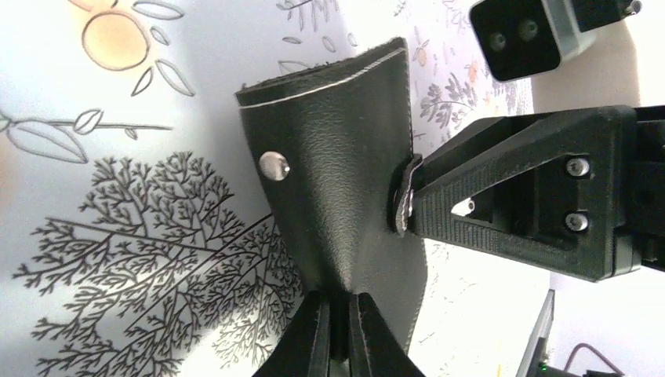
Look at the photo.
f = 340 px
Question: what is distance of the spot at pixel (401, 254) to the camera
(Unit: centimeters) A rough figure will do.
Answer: 13cm

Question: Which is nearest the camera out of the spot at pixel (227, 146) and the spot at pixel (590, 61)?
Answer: the spot at pixel (227, 146)

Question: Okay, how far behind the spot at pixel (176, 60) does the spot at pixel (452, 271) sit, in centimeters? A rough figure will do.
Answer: 16cm

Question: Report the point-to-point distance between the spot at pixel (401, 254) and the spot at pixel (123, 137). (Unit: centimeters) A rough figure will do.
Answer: 10cm

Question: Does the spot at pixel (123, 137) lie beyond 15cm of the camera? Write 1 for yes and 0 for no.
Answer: 0

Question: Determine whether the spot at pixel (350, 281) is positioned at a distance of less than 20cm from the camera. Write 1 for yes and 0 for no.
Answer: 1

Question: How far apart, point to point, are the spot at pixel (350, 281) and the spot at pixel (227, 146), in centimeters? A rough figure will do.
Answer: 5cm

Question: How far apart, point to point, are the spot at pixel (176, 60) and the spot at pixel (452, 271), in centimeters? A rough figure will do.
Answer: 22cm

